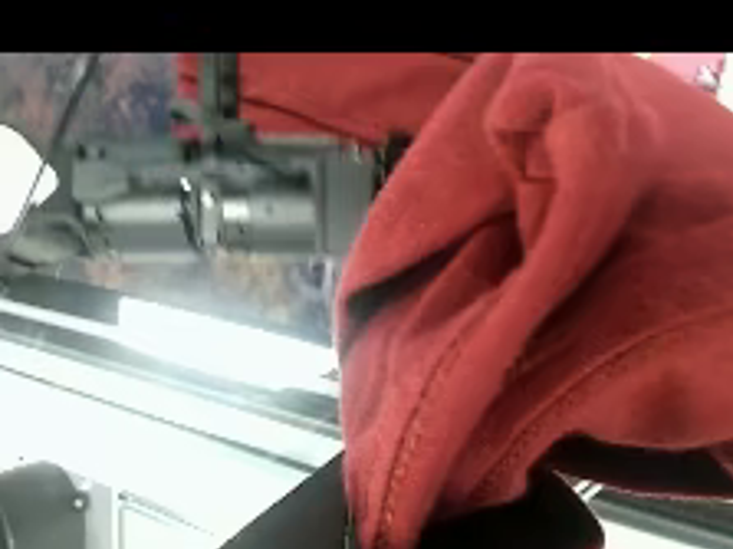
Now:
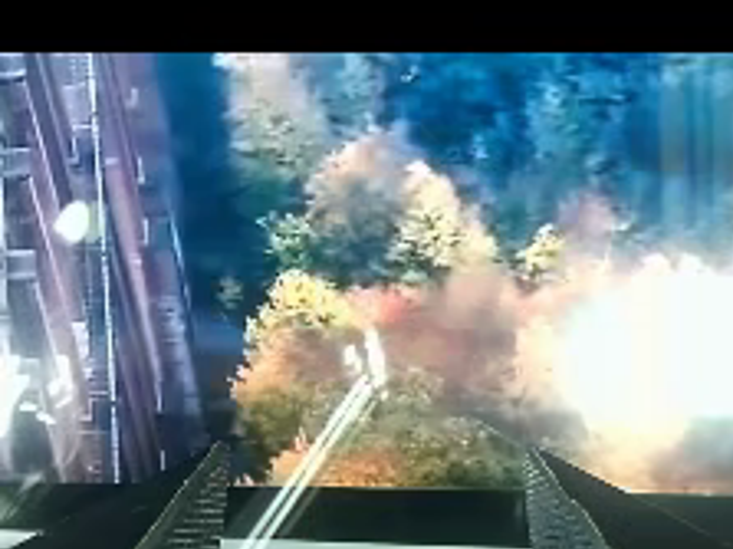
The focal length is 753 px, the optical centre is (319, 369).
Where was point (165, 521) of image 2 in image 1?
on the gripper
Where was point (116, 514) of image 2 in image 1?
on the gripper
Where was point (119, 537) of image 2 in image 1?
on the gripper
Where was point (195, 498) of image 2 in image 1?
on the gripper
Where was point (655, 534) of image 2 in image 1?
on the gripper
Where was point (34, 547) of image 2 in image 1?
on the gripper
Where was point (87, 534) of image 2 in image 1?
on the gripper
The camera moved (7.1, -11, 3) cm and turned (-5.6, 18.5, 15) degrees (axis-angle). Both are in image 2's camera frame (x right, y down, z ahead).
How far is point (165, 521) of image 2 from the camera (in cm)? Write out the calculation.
Match in image 1: it moves with the camera, so can't triangulate
Depth by eye ≈ 14.3 cm
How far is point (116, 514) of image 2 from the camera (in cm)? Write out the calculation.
Match in image 1: it moves with the camera, so can't triangulate
Depth by eye ≈ 13.4 cm
